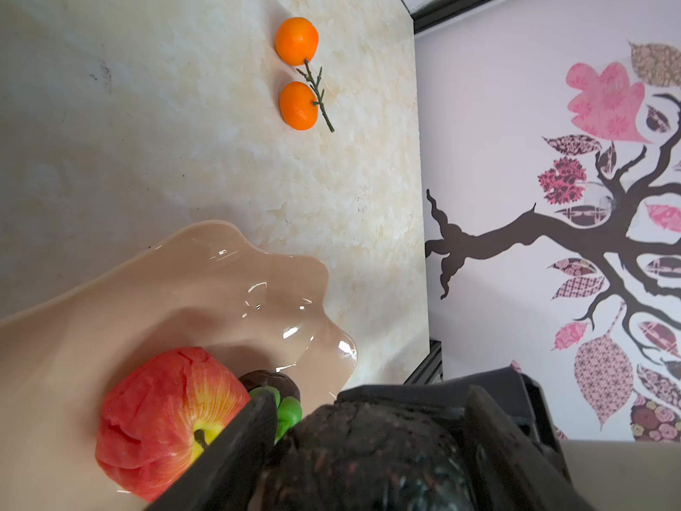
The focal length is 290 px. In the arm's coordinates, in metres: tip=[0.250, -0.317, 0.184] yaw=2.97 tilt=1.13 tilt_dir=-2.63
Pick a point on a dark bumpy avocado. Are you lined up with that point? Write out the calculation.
Dark bumpy avocado: at (365, 456)
Going straight down, the gripper lands at: (171, 362)
Offset right in the picture ≈ -0.022 m, ignoring height (the point only appears right of the landing spot because of the viewpoint)
Offset up in the picture ≈ -0.002 m
Picture right, in the arm's axes = (cos(yaw), sin(yaw)) = (cos(2.97), sin(2.97)) = (-0.985, 0.171)
Picture up, in the arm's axes = (-sin(yaw), cos(yaw)) = (-0.171, -0.985)
Move = offset right × picture right + offset up × picture up = -0.022 × (-0.985, 0.171) + (-0.002) × (-0.171, -0.985) = (0.022, -0.002) m
Target = tip + move = (0.250, -0.317) + (0.022, -0.002) = (0.272, -0.319) m
Distance to move = √(0.022² + (-0.002)²) = 0.022 m
Lined up (within 0.02 m)? 0.022 ≥ 0.02, so no
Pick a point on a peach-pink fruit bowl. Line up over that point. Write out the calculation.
Peach-pink fruit bowl: at (218, 288)
Going straight down, the gripper lands at: (171, 362)
Offset right in the picture ≈ 0.034 m
Offset up in the picture ≈ 0.036 m
Picture right, in the arm's axes = (cos(yaw), sin(yaw)) = (cos(2.97), sin(2.97)) = (-0.985, 0.171)
Picture up, in the arm's axes = (-sin(yaw), cos(yaw)) = (-0.171, -0.985)
Move = offset right × picture right + offset up × picture up = 0.034 × (-0.985, 0.171) + 0.036 × (-0.171, -0.985) = (-0.040, -0.030) m
Target = tip + move = (0.250, -0.317) + (-0.040, -0.030) = (0.210, -0.347) m
Distance to move = √((-0.040)² + (-0.030)²) = 0.050 m
Lined up before the move (within 0.02 m)? 0.050 ≥ 0.02, so no
